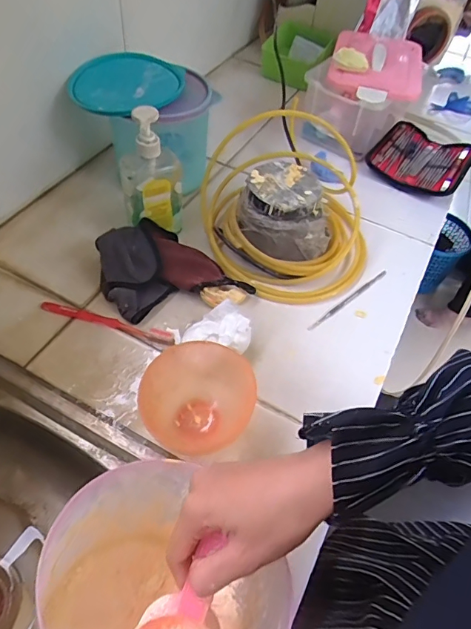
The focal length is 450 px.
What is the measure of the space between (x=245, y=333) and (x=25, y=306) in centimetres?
30.0

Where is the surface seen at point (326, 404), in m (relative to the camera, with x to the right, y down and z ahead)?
(0.111, 0.110, 0.549)

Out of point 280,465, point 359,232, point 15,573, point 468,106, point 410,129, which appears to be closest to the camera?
point 280,465

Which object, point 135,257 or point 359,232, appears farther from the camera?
point 359,232

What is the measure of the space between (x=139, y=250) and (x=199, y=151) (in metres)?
0.250

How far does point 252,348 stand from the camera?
577 mm

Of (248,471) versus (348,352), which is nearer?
(248,471)

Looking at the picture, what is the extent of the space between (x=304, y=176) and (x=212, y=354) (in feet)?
1.001

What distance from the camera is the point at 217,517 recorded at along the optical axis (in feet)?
0.913

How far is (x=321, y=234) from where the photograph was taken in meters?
0.641

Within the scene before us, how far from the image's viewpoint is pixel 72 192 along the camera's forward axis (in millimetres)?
746

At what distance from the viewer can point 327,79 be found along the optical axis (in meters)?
0.790

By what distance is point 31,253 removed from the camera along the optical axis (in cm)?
66.0

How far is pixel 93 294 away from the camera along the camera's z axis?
62.0 cm

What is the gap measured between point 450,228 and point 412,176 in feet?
3.259

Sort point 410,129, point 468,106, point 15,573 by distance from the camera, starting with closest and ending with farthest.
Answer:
point 15,573 < point 410,129 < point 468,106

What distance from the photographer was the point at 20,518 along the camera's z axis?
55.7 cm

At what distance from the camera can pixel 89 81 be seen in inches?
26.48

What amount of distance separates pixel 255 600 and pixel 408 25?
102.3 centimetres

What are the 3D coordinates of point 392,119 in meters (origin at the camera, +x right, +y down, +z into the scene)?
(0.332, -0.414, 0.948)

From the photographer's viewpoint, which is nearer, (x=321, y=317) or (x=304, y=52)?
(x=321, y=317)

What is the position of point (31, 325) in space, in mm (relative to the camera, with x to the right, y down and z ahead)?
(-267, 15, 586)

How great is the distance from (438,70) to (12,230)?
40.96 inches
